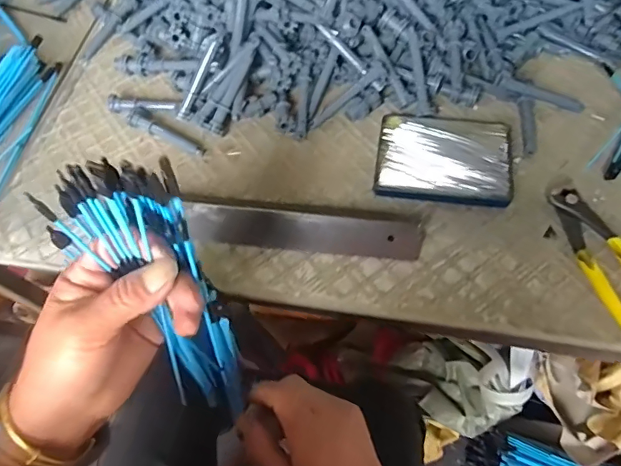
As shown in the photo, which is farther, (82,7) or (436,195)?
(82,7)

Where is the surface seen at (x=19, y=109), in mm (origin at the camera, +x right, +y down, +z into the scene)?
(-326, -138, 518)

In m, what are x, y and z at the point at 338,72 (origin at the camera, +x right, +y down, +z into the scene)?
(0.031, -0.177, 0.511)

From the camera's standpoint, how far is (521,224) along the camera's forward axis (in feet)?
1.383

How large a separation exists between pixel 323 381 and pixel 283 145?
730mm

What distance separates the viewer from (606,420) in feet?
2.457

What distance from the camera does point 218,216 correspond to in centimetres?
43.1

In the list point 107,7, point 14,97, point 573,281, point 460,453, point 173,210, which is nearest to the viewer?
point 173,210

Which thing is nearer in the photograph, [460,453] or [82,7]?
[82,7]

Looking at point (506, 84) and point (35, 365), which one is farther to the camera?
point (506, 84)

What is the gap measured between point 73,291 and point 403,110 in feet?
1.193

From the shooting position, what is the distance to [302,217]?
0.430m

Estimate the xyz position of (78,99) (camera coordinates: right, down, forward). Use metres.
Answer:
(-0.270, -0.156, 0.538)

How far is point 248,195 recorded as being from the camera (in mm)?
460

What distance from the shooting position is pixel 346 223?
41.9 centimetres

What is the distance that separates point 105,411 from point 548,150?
440 mm

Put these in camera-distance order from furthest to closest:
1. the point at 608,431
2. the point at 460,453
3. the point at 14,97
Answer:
the point at 460,453 → the point at 608,431 → the point at 14,97

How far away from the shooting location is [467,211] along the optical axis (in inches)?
17.04

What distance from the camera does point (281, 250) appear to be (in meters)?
0.430

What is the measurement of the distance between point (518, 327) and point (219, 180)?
30.8cm

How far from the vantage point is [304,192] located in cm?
45.3

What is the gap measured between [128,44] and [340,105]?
11.36 inches

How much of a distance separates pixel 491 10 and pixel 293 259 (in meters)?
0.342
